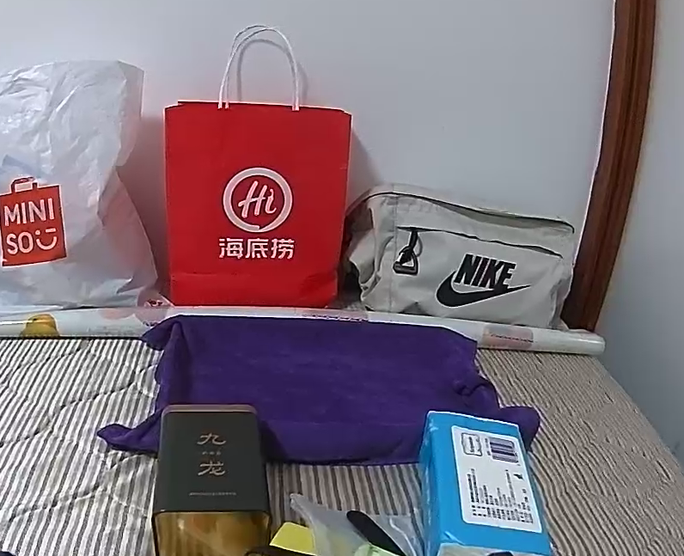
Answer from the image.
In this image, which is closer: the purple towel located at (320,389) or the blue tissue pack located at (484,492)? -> Pretty sure it's the blue tissue pack.
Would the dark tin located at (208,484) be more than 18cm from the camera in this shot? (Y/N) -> Y.
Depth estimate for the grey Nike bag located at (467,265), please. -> The grey Nike bag located at (467,265) sits about 71.6cm away.
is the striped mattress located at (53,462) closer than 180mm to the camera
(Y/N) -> N.
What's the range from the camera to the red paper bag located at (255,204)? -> The red paper bag located at (255,204) sits about 66.0cm away.
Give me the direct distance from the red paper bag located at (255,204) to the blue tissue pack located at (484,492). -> It comes to 44.4cm.
